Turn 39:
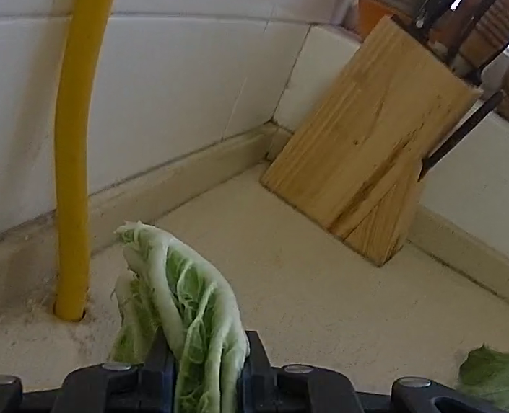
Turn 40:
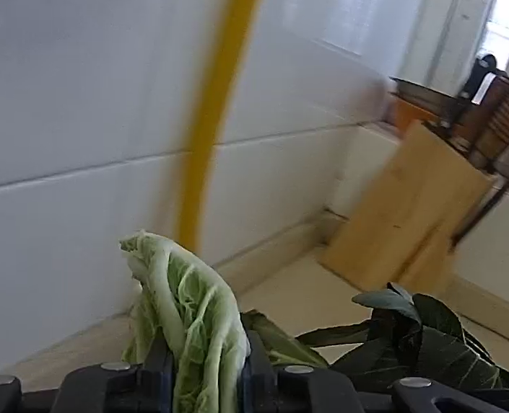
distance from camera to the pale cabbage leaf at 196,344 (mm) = 123
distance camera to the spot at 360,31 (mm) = 576
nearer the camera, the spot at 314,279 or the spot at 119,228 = spot at 119,228
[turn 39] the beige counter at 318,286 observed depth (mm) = 452
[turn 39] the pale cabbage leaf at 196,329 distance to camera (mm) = 128
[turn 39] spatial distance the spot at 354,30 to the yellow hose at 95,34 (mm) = 488
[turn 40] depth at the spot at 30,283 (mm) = 296
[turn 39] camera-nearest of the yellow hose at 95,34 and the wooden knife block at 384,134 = yellow hose
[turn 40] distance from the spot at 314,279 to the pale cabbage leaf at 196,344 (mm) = 529
